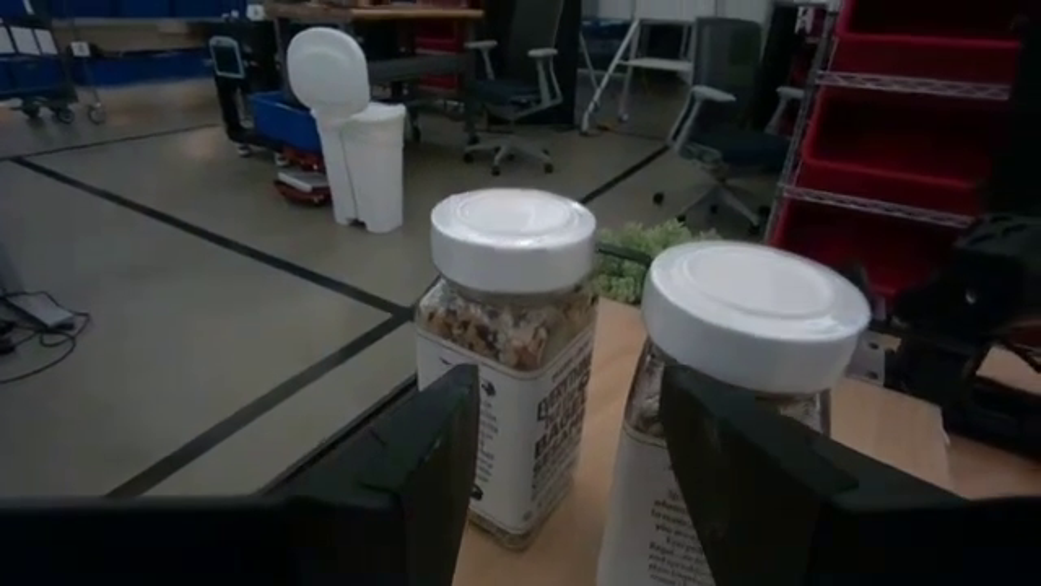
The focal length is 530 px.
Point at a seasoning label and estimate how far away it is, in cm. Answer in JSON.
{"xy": [532, 401], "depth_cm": 13.8}
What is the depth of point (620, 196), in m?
3.088
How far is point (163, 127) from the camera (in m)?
4.054
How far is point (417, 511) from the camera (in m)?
0.064
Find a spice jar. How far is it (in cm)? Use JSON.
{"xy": [508, 306], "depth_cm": 13.1}
